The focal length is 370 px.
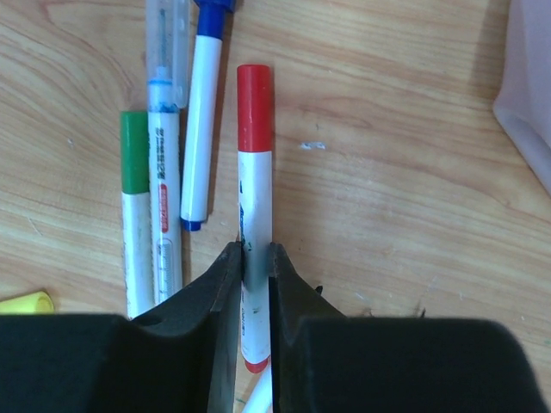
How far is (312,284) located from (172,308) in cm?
8.4

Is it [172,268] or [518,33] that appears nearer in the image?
[518,33]

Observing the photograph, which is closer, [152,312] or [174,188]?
[152,312]

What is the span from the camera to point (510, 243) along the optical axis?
149mm

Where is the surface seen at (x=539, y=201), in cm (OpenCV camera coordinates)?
(10.3, -0.2, 14.4)

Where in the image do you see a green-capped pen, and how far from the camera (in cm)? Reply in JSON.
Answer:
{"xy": [136, 215], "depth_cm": 14.1}

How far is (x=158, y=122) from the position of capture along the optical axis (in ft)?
0.43

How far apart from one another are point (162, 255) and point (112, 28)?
0.09 metres

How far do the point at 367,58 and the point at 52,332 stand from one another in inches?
5.18

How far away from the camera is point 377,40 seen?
0.13 metres

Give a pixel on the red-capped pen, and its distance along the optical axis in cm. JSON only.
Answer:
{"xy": [255, 186], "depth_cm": 13.6}

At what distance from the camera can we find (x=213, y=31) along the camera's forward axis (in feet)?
0.41

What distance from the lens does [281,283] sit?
0.10 metres

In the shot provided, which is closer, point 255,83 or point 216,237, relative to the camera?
point 255,83

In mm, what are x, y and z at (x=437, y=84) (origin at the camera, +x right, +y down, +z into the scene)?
(59, -45, 135)

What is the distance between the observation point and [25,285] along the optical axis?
0.16 meters

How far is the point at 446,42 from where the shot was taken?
0.13 m

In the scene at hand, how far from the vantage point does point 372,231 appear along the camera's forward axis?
0.15 metres

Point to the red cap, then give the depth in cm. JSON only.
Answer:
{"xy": [254, 107], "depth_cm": 13.0}

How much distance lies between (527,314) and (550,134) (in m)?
0.09
